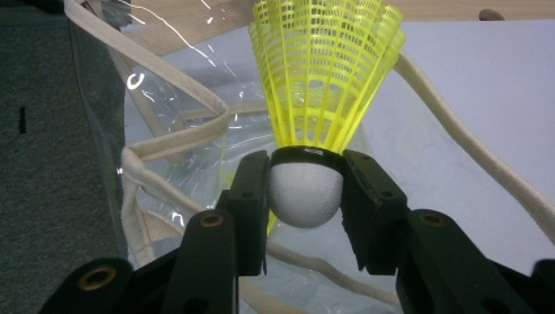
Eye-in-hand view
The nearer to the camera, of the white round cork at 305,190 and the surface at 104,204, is the white round cork at 305,190.
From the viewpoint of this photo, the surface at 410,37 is three hundred eighty-eight millimetres away.
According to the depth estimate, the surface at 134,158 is one hundred twenty-three millimetres from the camera.
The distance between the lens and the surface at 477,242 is three hundred nine millimetres.
